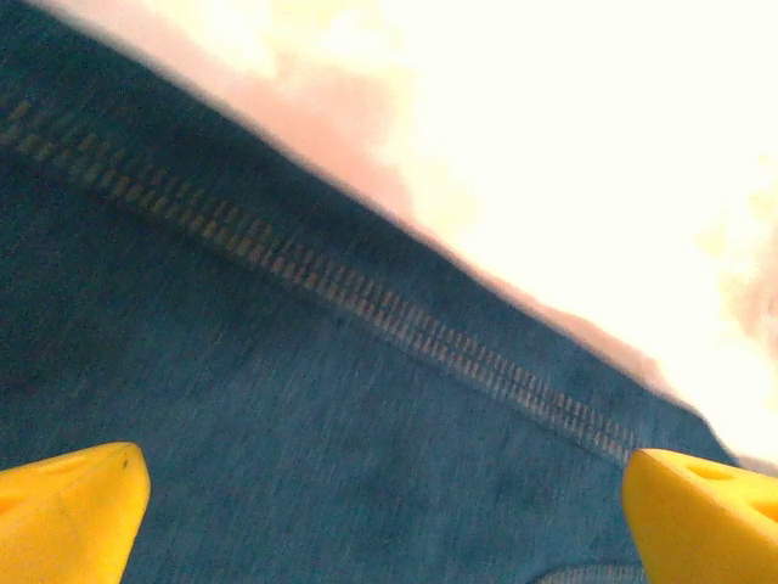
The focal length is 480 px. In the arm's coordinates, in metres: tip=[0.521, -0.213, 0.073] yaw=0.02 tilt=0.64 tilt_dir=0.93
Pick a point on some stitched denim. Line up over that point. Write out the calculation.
Stitched denim: pixel (344, 416)
Spot straight below the gripper: (319, 424)
Gap right in the image ≈ 0.007 m
Gap up in the image ≈ 0.002 m
Image right, in the arm's axes = (cos(yaw), sin(yaw)) = (cos(0.02), sin(0.02)) = (1.000, 0.020)
Image up, in the arm's axes = (-sin(yaw), cos(yaw)) = (-0.020, 1.000)
Move = gap right × image right + gap up × image up = 0.007 × (1.000, 0.020) + 0.002 × (-0.020, 1.000) = (0.007, 0.002) m
New position = tip + move = (0.521, -0.213) + (0.007, 0.002) = (0.528, -0.211) m
Distance to move = √(0.007² + 0.002²) = 0.007 m
Already lined up (within 0.02 m)? 0.007 < 0.02, so yes
